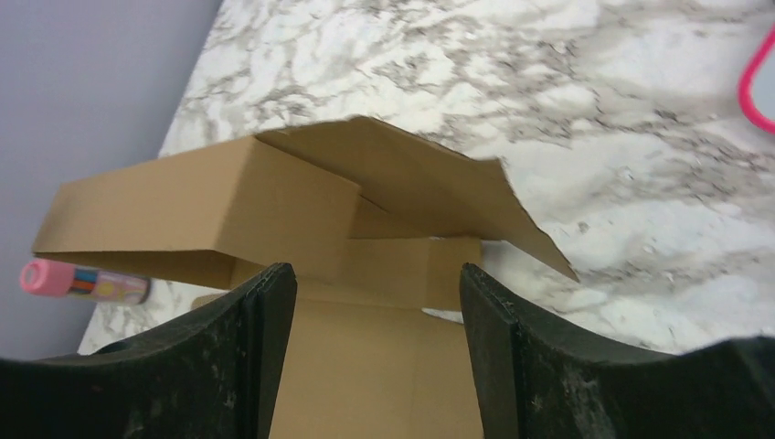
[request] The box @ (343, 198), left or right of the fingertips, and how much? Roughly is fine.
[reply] With respect to the gripper tips, the lateral displacement of the box @ (343, 198) is 2 cm to the left.
